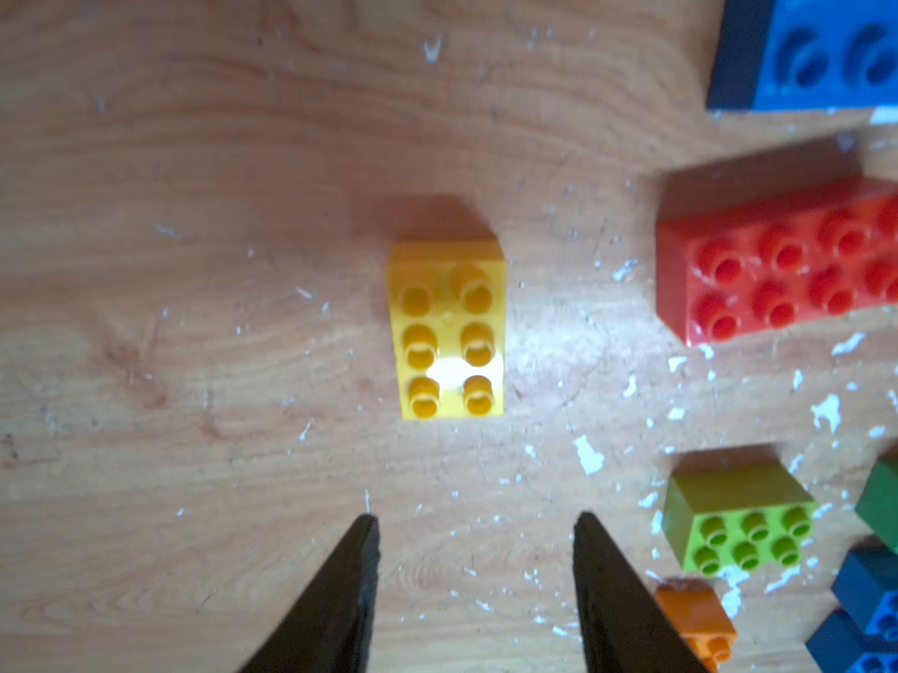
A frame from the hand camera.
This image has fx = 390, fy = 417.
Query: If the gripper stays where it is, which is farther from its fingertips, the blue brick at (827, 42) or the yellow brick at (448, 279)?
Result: blue brick
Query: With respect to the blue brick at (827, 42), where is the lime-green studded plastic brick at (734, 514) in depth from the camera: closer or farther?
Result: farther
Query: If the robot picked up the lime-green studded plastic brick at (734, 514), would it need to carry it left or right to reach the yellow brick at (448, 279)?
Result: left
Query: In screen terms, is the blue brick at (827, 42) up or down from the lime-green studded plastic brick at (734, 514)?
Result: up
